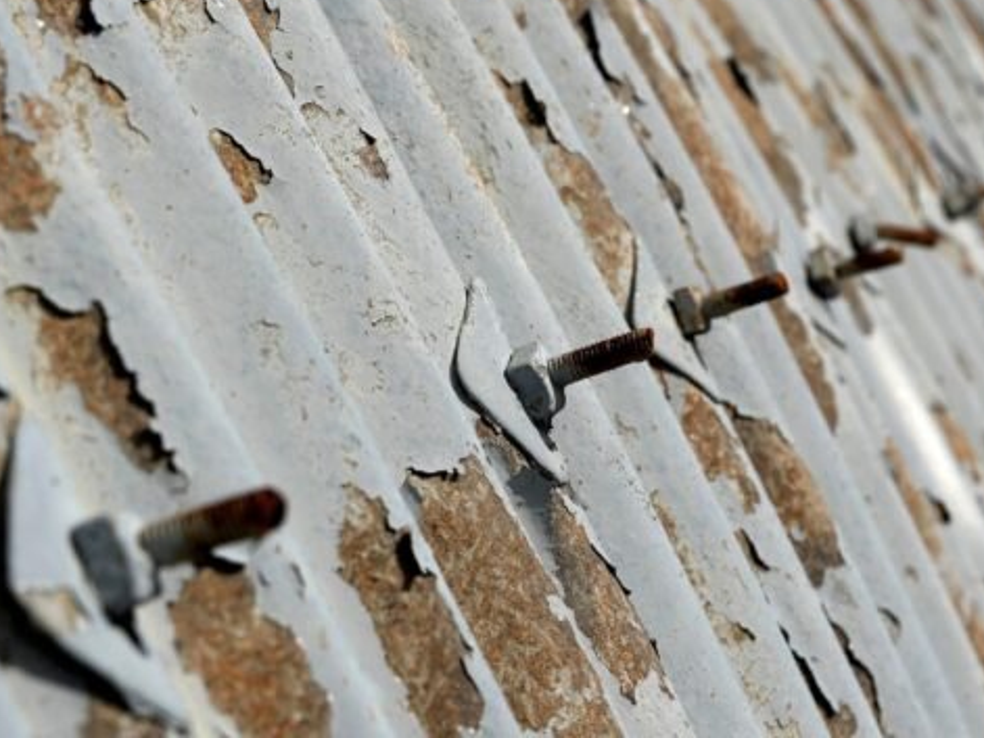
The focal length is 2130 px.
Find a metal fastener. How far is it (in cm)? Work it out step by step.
Pixel: (164, 544)
Endpoints: (84, 571), (285, 502)
Size in pixels = √((285 − 84)² + (571 − 502)²) = 213 px
True size ≈ 3.7 cm
Depth = focal length × true size ÷ size in pixels = 2130 × 3.7 ÷ 213 = 37.0 cm
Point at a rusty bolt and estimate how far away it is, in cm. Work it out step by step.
Pixel: (569, 369)
Endpoints: (514, 389), (652, 337)
Size in pixels = √((652 − 514)² + (389 − 337)²) = 147 px
True size ≈ 3.4 cm
Depth = focal length × true size ÷ size in pixels = 2130 × 3.4 ÷ 147 = 49.3 cm
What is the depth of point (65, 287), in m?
0.39
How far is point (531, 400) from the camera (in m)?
0.49
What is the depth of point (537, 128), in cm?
57.3
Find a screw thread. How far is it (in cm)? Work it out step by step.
Pixel: (214, 525)
Endpoints: (145, 548), (285, 502)
Size in pixels = √((285 − 145)² + (548 − 502)²) = 147 px
True size ≈ 2.5 cm
Depth = focal length × true size ÷ size in pixels = 2130 × 2.5 ÷ 147 = 36.2 cm
